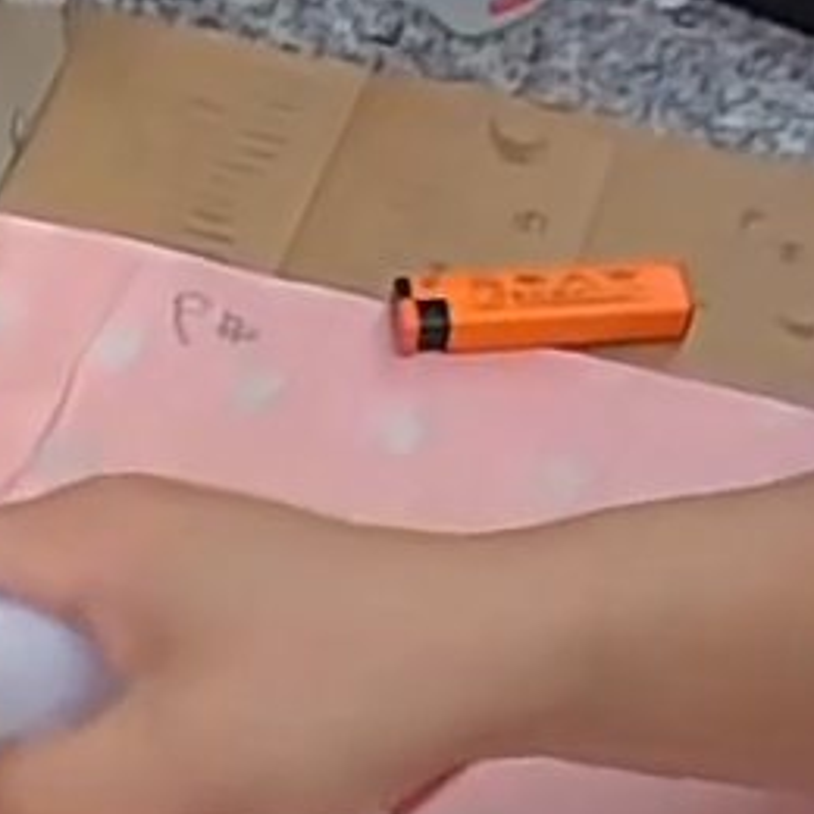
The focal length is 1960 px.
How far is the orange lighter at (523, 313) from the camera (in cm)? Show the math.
Edge pixels: (390, 317), (693, 301)
True size ~ 8.5 cm
Apparent size = sqrt((693 - 390)**2 + (317 - 301)**2) = 303 px
Distance from the camera = focal length * true size / apparent size = 1960 * 8.5 / 303 = 55.0 cm
